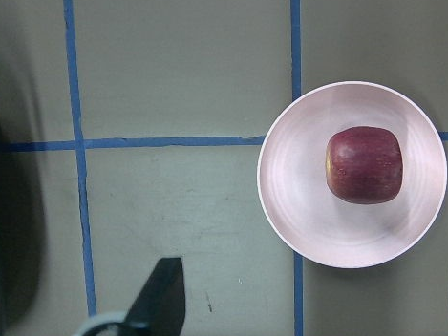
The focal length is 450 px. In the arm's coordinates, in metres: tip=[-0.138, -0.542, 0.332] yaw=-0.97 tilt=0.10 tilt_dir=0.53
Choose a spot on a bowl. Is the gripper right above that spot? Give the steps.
Bowl: pixel (339, 233)
Where the gripper would land: (300, 162)
Gap right in the picture ≈ 0.043 m
Gap up in the picture ≈ -0.080 m
Picture right, in the arm's axes = (cos(yaw), sin(yaw)) = (cos(-0.97), sin(-0.97)) = (0.565, -0.825)
Picture up, in the arm's axes = (-sin(yaw), cos(yaw)) = (0.825, 0.565)
Move = gap right × picture right + gap up × picture up = 0.043 × (0.565, -0.825) + (-0.080) × (0.825, 0.565) = (-0.042, -0.081) m
Target = tip + move = (-0.138, -0.542) + (-0.042, -0.081) = (-0.180, -0.623) m
Distance to move = √((-0.042)² + (-0.081)²) = 0.091 m
Lined up (within 0.02 m)? 0.091 ≥ 0.02, so no
